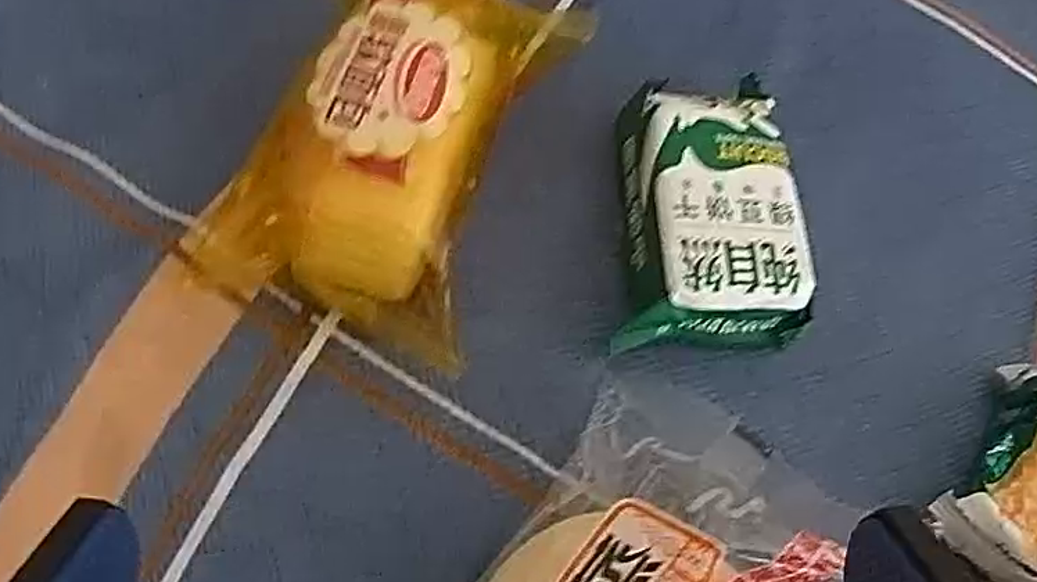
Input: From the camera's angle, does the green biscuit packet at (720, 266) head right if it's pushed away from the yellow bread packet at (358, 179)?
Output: yes
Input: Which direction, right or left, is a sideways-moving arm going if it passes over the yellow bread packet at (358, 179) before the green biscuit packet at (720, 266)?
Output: right
